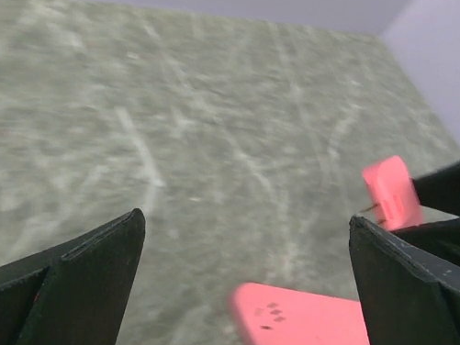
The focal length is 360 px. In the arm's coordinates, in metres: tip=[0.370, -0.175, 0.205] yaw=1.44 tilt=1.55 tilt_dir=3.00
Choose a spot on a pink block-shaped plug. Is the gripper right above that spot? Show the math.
Pink block-shaped plug: at (396, 204)
Spot straight below the gripper: (143, 331)
Error right in the picture ≈ 0.134 m
Error up in the picture ≈ 0.069 m
Picture right, in the arm's axes = (cos(yaw), sin(yaw)) = (cos(1.44), sin(1.44)) = (0.130, 0.991)
Picture up, in the arm's axes = (-sin(yaw), cos(yaw)) = (-0.991, 0.130)
Move = error right · picture right + error up · picture up = 0.134 · (0.130, 0.991) + 0.069 · (-0.991, 0.130) = (-0.051, 0.142) m
New position = tip + move = (0.370, -0.175) + (-0.051, 0.142) = (0.319, -0.033) m
Distance to move = √((-0.051)² + 0.142²) = 0.151 m
Lined up (within 0.02 m)? 0.151 ≥ 0.02, so no
